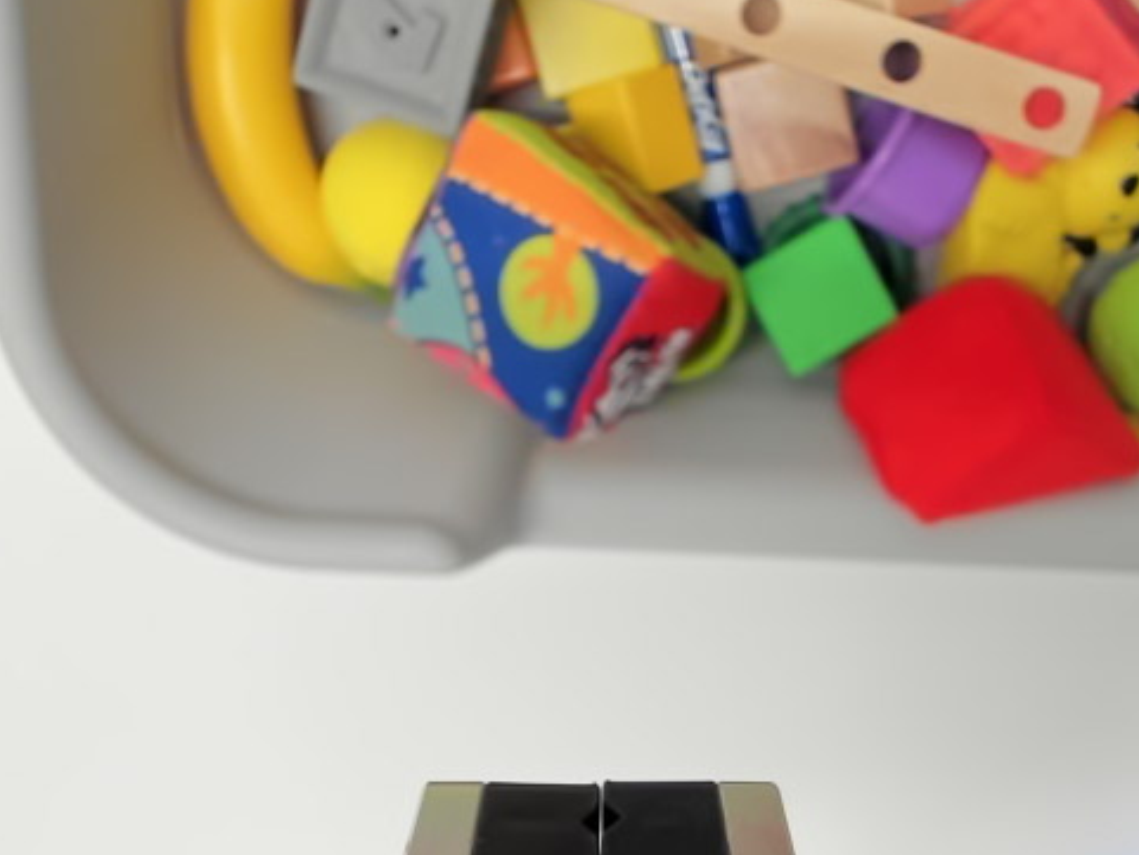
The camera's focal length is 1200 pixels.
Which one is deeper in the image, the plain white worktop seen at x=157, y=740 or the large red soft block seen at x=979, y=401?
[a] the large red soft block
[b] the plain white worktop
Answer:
[b] the plain white worktop
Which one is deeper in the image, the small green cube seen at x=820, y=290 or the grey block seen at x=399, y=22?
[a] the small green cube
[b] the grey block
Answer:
[a] the small green cube
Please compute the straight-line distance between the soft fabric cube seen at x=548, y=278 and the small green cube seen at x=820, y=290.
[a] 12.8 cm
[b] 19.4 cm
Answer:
[a] 12.8 cm
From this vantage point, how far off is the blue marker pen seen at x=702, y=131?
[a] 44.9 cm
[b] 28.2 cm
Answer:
[a] 44.9 cm
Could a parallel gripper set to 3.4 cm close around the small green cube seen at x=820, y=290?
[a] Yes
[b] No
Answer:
[b] No
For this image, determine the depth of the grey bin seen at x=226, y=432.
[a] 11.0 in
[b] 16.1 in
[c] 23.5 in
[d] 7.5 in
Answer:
[b] 16.1 in
